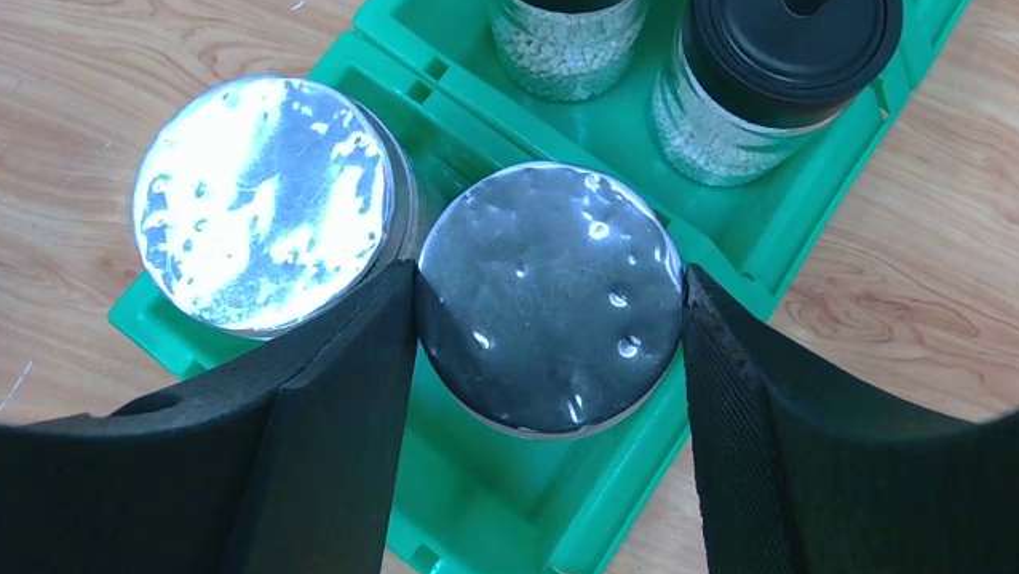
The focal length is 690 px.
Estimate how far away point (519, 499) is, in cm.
27.4
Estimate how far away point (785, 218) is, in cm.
25.6
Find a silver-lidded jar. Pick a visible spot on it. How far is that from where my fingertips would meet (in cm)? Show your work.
Where the fingertips would meet: pixel (547, 281), depth ~ 14.9 cm
Silver-lidded jar: pixel (278, 203), depth ~ 14.4 cm
Ahead = object depth - fingertip depth = 14.4 - 14.9 = -0.5 cm
Right of the fingertips ~ -5.6 cm
Down from the fingertips ~ -1.7 cm
Straight-line distance = sqrt(ahead**2 + right**2 + down**2) = sqrt((-0.5)**2 + (-5.6)**2 + (-1.7)**2) = 5.9 cm
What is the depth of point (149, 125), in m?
0.306
